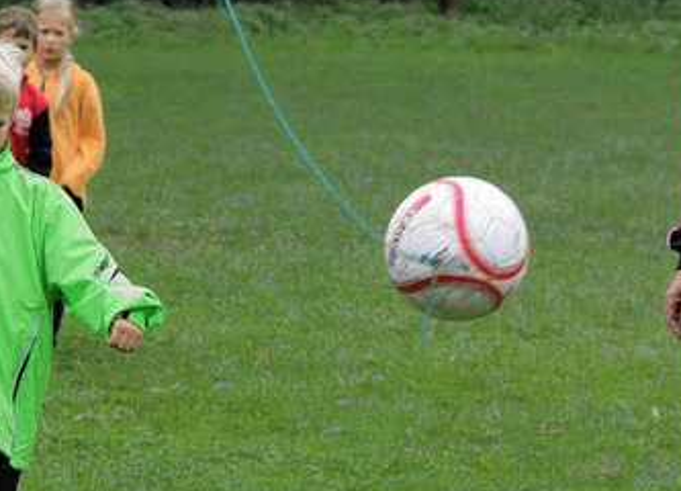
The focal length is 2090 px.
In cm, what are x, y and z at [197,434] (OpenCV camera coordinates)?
(-58, 77, 852)

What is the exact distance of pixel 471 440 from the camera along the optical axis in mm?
8661

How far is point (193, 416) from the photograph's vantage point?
8868mm

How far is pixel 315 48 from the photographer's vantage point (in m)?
26.6

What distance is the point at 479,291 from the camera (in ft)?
20.1

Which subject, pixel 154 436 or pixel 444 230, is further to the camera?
pixel 154 436

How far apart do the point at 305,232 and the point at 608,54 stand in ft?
44.3

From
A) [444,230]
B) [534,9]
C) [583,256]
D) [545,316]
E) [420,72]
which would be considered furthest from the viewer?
[534,9]

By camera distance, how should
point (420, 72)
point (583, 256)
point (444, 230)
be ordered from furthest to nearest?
point (420, 72)
point (583, 256)
point (444, 230)

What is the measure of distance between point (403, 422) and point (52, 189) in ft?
13.4

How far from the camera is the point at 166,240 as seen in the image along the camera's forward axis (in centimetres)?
1389

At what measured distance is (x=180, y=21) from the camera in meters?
27.7

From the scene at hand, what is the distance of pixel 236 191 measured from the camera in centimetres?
1617

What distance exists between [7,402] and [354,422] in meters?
4.06

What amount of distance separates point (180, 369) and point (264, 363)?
437 mm

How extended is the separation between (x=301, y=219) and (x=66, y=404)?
6.02 m

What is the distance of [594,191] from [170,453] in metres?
8.85

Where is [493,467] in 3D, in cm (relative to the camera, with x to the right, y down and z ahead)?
(60, 86, 816)

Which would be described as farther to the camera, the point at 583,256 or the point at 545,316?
the point at 583,256

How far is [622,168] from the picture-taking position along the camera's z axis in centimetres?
1786

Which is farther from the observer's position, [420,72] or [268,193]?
[420,72]

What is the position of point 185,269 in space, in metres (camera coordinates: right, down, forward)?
(-0.94, 0.14, 12.68)

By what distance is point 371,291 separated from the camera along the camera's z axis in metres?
12.1
